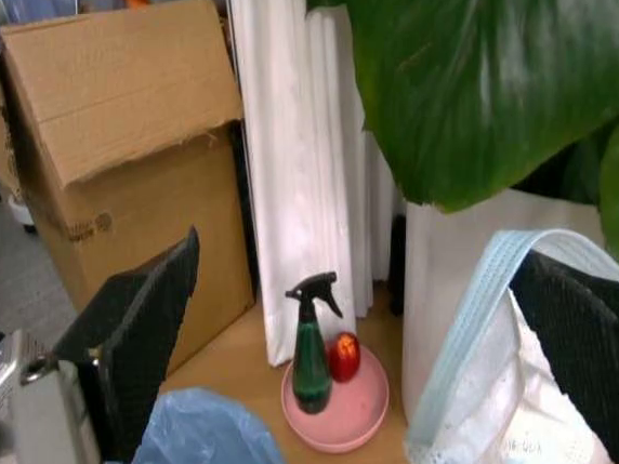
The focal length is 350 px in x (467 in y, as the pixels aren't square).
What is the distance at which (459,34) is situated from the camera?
8.12 inches

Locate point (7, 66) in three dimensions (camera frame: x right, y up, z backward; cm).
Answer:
(-41.1, 16.9, -47.9)

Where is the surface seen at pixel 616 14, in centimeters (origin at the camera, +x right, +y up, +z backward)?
(14.6, 7.8, -16.7)

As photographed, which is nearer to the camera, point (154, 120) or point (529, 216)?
point (529, 216)

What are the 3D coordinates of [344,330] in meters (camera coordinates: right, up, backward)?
(0.074, -0.156, -0.739)

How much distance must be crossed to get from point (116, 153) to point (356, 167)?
0.417m

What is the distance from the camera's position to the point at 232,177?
785mm

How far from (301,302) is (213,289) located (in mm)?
285

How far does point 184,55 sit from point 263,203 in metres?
0.236

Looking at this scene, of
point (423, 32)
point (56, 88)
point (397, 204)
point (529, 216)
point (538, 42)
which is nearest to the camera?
point (538, 42)

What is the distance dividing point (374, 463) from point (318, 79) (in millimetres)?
503

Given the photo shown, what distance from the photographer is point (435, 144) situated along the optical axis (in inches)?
8.42

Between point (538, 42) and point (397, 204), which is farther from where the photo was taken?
point (397, 204)

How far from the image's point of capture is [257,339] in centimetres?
85.4

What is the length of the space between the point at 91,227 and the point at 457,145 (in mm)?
598

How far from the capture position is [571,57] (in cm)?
17.6

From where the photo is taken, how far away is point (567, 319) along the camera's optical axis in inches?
3.60

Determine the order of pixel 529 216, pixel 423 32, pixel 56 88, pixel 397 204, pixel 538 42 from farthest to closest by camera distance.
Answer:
pixel 397 204, pixel 56 88, pixel 529 216, pixel 423 32, pixel 538 42

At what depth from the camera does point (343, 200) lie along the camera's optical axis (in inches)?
25.60

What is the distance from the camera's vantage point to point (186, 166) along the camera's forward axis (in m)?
0.692

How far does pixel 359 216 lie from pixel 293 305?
197 millimetres

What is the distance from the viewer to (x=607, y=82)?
170 millimetres
